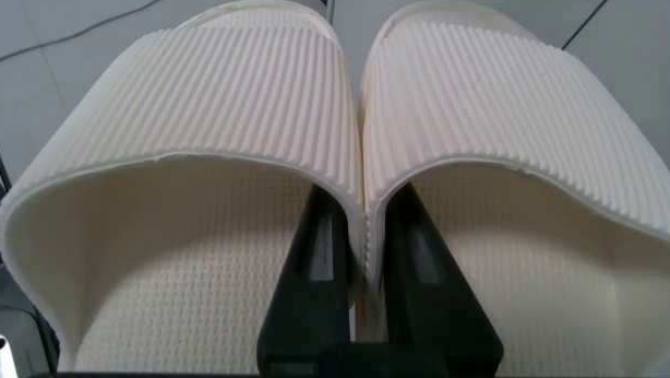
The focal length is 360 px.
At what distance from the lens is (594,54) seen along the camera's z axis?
237 mm

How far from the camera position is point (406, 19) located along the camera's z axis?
17.7 centimetres

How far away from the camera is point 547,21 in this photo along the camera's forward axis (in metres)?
0.256

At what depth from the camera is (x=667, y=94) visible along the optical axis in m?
0.212

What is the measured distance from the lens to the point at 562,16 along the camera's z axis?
246mm

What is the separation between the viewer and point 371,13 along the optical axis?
0.409 meters

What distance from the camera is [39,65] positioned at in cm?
80.6

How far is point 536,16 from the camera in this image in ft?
0.853
